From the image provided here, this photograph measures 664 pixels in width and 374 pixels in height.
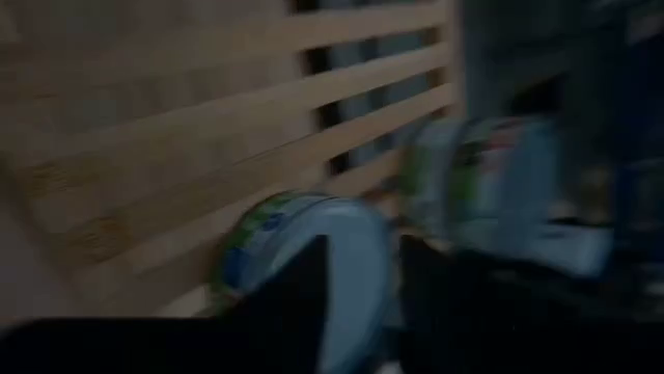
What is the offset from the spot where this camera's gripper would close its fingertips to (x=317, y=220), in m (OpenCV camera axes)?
(-0.017, -0.006, 0.023)

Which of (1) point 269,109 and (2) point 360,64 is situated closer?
(1) point 269,109

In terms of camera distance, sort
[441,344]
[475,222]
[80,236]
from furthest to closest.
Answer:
[475,222] > [80,236] > [441,344]

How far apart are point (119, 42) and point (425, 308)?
0.419ft

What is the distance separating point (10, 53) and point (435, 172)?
0.184 m

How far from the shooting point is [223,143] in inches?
5.50

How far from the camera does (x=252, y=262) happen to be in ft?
0.426

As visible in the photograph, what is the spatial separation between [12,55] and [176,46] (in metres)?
0.046

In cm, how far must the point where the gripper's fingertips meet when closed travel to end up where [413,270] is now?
1.7

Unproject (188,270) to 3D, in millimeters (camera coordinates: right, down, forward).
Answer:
(-59, 33, 136)

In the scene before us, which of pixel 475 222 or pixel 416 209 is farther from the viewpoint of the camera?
pixel 416 209

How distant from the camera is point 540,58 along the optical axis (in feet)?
7.076

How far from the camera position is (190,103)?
0.129m

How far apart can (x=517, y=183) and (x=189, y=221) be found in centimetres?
16.3

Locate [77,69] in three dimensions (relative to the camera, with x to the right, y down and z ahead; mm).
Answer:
(-81, -38, 104)

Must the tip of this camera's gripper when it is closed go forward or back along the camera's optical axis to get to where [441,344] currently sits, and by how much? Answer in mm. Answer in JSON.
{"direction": "back", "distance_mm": 28}

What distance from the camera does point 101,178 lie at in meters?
0.112

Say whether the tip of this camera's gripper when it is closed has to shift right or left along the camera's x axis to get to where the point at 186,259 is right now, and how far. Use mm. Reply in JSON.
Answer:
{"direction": "left", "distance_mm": 70}

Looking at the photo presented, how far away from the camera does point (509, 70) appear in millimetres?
2195

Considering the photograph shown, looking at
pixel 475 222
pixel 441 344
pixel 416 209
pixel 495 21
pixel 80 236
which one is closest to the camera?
pixel 441 344

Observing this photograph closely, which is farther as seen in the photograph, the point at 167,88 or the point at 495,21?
the point at 495,21

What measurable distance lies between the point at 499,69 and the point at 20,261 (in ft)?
8.277

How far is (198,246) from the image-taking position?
138mm

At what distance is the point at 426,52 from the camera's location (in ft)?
0.747

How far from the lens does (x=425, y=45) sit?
0.742 ft

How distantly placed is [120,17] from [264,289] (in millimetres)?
106

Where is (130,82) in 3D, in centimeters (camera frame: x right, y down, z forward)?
(-7.0, -3.7, 11.4)
